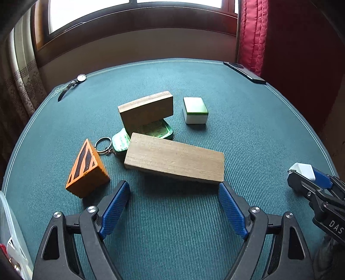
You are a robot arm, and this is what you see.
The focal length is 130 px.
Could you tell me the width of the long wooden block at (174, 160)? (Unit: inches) 1.2
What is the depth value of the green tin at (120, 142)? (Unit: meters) 0.130
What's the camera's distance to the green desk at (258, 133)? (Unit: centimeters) 17.2
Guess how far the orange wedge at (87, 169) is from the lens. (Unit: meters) 0.098
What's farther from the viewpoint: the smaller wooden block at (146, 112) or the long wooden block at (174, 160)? smaller wooden block
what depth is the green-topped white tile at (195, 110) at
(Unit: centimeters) 16.5
